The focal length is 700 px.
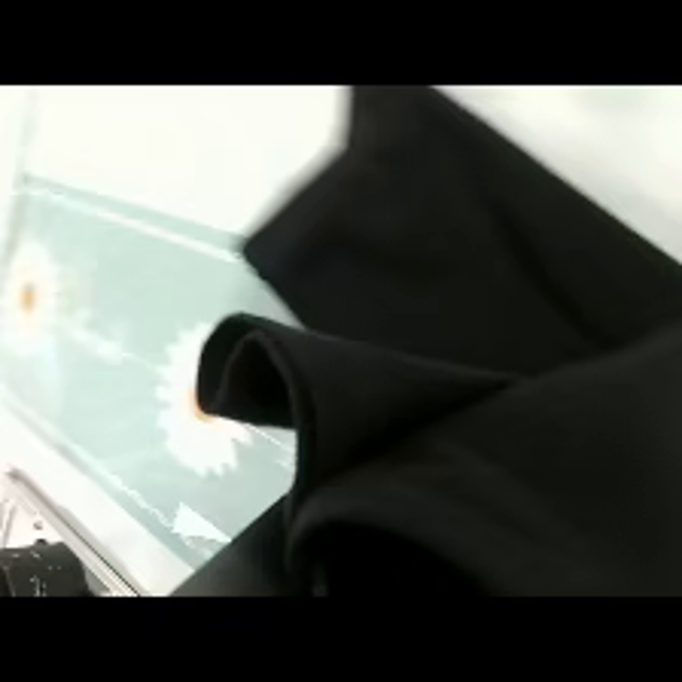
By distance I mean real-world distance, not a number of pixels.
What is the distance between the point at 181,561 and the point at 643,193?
442 mm

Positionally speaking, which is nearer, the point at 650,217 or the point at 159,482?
the point at 650,217

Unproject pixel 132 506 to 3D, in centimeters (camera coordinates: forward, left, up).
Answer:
(64.6, 15.1, -11.9)

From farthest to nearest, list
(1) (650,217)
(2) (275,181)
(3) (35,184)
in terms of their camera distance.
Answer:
(3) (35,184) → (2) (275,181) → (1) (650,217)

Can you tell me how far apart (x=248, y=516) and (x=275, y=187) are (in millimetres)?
255

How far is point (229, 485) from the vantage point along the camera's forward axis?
21.90 inches

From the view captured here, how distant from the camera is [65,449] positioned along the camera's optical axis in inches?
28.83

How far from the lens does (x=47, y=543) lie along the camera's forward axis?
2.371 ft

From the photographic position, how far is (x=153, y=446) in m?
0.629

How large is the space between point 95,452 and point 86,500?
0.052 meters

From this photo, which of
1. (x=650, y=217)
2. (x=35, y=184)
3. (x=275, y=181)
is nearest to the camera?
(x=650, y=217)

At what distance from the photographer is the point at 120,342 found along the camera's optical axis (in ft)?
2.208

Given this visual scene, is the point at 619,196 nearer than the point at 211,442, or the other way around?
the point at 619,196

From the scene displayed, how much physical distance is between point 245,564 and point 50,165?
0.739 m

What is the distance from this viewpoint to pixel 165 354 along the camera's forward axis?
2.046 ft

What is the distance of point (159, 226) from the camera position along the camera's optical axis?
25.15 inches

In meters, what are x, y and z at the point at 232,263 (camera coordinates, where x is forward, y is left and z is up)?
(0.568, 0.051, 0.094)

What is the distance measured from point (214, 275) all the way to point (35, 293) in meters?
0.310

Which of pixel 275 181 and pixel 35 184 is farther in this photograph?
pixel 35 184

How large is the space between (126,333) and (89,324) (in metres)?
0.066

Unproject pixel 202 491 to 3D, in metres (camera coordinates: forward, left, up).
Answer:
(0.579, 0.078, -0.094)

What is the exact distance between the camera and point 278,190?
1.749ft

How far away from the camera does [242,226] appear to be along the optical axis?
0.561 m
